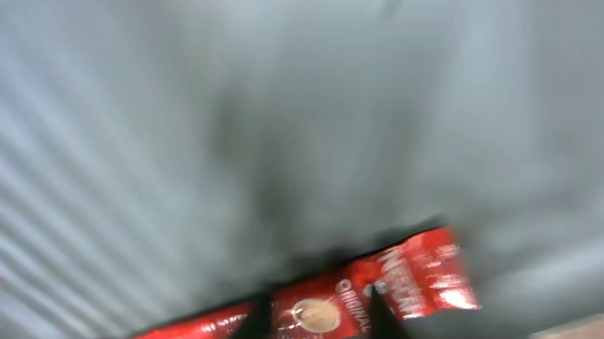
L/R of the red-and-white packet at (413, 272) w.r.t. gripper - Right
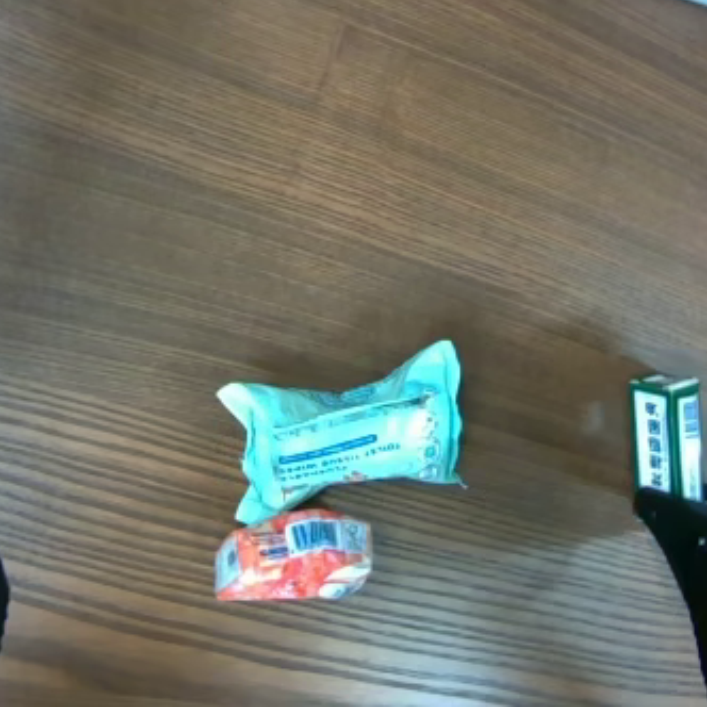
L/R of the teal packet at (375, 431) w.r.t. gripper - Right
